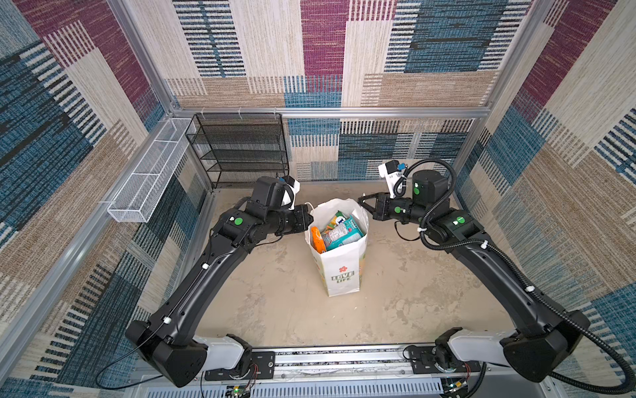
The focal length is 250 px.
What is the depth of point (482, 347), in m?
0.550
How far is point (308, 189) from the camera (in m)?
1.197
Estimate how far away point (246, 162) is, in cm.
117.5
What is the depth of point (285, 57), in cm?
83.0
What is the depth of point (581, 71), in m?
0.642
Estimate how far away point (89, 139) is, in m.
0.620
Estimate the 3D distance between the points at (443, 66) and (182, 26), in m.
0.852
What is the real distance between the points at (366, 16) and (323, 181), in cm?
69.8
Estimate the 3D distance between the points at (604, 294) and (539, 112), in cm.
52.3
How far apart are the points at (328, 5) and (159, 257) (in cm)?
96.4
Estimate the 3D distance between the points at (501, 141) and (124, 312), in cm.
136.2
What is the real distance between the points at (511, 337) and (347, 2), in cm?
91.1
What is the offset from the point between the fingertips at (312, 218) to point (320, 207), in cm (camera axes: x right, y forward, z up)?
2.2, 10.2, 3.2
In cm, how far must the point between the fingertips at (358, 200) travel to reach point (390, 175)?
11.5
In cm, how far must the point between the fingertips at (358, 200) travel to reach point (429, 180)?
21.9
